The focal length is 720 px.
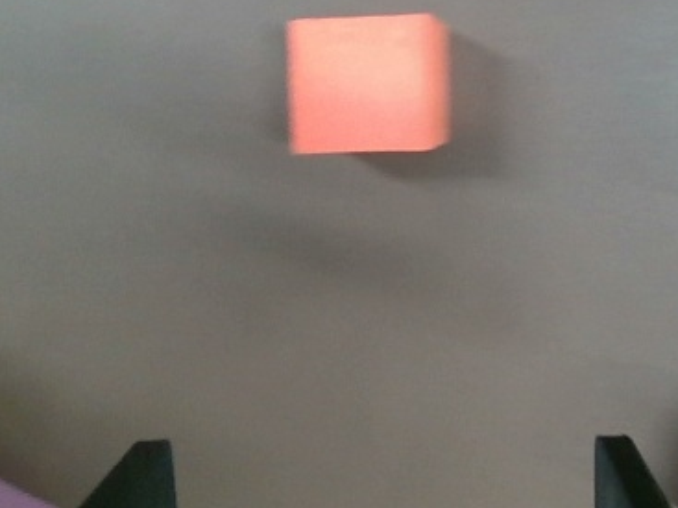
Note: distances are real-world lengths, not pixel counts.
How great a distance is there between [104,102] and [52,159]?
46mm

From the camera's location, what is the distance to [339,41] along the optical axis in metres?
0.305

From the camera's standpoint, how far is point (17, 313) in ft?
1.469

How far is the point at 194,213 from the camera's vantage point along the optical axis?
15.91 inches

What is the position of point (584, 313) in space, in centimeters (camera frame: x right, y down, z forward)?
(12.7, 3.1, 36.0)

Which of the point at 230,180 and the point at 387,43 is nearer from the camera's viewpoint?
the point at 387,43

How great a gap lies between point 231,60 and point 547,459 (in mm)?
271

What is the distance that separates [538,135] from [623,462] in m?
0.241

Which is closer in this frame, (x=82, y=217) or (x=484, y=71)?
(x=484, y=71)

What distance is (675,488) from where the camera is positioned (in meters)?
0.369

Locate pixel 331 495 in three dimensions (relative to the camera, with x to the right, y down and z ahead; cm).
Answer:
(-0.3, 13.6, 42.2)

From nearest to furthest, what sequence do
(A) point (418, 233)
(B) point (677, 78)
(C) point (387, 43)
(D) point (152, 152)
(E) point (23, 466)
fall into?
(C) point (387, 43)
(B) point (677, 78)
(A) point (418, 233)
(D) point (152, 152)
(E) point (23, 466)

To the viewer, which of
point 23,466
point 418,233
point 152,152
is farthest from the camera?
point 23,466

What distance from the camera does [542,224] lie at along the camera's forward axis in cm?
35.6

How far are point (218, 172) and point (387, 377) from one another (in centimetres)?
14.4

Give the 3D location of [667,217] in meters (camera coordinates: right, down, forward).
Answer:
(0.164, -0.018, 0.338)

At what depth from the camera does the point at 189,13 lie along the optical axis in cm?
38.0

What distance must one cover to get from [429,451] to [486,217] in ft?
0.442

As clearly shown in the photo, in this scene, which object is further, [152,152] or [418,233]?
[152,152]

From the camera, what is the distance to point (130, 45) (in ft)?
1.288

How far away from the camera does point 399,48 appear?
0.299 m

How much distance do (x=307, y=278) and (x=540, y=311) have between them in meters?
0.125

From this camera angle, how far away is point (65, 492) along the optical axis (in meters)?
0.467
